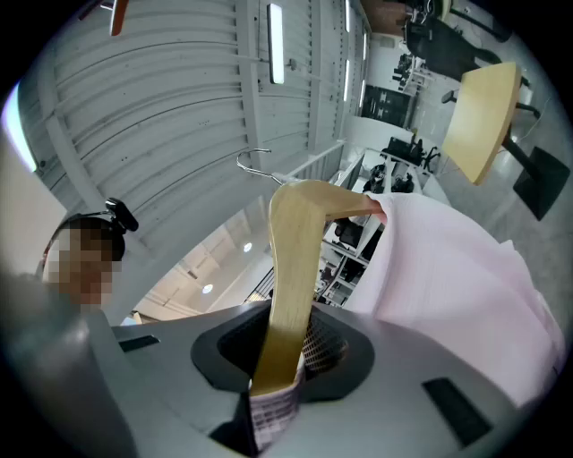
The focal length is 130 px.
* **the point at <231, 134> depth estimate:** 1.5m.
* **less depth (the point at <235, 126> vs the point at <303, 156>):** The point at <235, 126>.
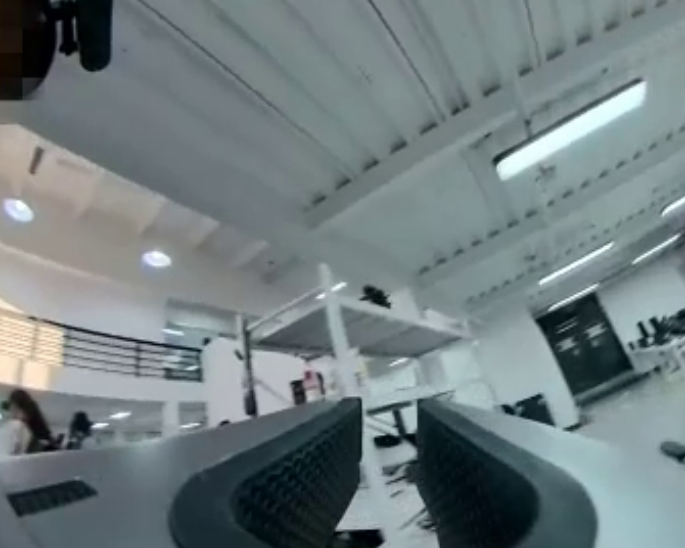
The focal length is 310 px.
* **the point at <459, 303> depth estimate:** 4.3m.
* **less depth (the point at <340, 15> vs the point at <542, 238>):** The point at <340, 15>.
